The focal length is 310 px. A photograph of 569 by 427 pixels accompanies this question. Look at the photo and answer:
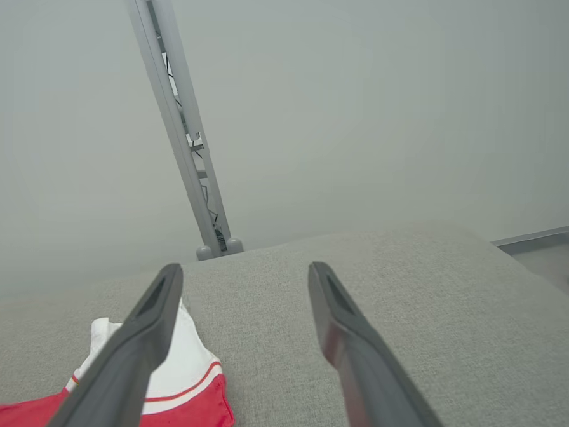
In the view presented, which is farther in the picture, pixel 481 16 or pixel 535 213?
pixel 535 213

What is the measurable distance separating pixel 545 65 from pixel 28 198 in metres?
1.10

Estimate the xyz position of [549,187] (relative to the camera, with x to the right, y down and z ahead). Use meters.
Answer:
(0.628, -0.060, 0.823)

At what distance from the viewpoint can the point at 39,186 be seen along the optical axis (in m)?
0.60

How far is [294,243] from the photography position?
1.550 ft

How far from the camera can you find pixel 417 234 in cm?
45.0

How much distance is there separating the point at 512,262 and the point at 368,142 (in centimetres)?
39.9

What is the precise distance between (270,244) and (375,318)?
48.5 cm

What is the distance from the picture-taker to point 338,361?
80mm

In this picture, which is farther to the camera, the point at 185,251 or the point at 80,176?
the point at 185,251

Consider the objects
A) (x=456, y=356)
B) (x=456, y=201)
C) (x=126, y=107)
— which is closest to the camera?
(x=456, y=356)

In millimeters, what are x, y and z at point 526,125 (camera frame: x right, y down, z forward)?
(514, -186, 747)

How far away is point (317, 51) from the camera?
0.62 m

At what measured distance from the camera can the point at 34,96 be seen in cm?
54.6

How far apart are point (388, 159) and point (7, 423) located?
750 millimetres

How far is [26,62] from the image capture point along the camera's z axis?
1.719 feet

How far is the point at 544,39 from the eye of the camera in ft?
2.23
